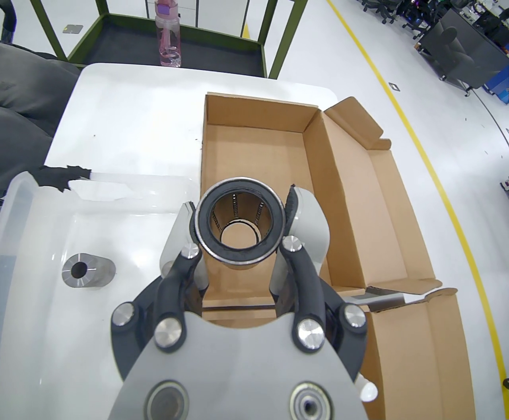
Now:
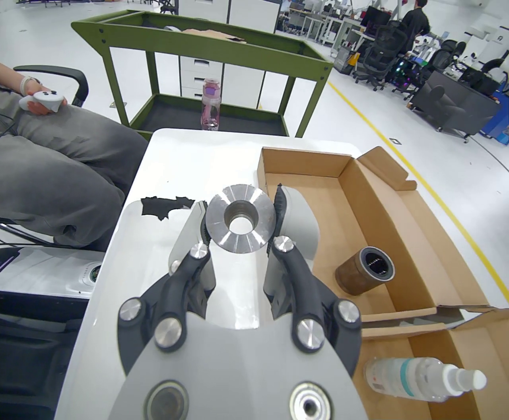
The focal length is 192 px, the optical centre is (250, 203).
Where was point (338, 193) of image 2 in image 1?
[298, 152]
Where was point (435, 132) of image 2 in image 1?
[438, 81]
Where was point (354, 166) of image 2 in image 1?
[320, 121]
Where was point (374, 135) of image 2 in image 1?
[373, 78]
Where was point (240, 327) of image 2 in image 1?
hidden
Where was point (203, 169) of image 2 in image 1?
[140, 118]
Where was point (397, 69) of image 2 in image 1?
[412, 1]
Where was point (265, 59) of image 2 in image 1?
out of view
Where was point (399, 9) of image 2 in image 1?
out of view
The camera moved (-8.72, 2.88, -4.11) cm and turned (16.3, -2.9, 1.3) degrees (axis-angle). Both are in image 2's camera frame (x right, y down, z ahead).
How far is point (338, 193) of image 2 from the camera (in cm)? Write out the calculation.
Same point in image 1: (298, 152)
Lens distortion: small
Without the rotation = (298, 152) rotated by (-16.3, 2.9, -1.3) degrees = (306, 206)
Disparity in x = 306 - 338 = -32 px
Pixels from centre = 306 - 250 = 56 px
Depth = (focal length * move right - pixels from centre * move ahead) / disparity = (192 * (-8.72) - 56 * (-4.11)) / (-32) = (-1674.24 - (-230.16)) / (-32) = -1444.08 / (-32) = 45.1 cm
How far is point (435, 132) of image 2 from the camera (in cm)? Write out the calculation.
Same point in image 1: (438, 81)
Lens distortion: too large to triangulate
Depth by eye ~ 265.2 cm
